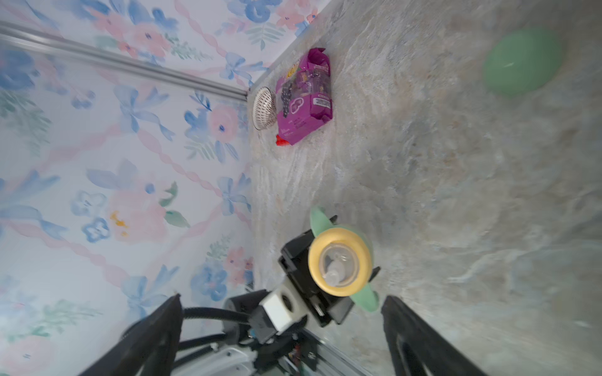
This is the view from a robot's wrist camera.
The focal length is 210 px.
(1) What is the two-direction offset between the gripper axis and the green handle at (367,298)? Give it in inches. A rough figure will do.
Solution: 3 to the right, then 4 down
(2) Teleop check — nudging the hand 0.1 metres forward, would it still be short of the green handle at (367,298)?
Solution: No
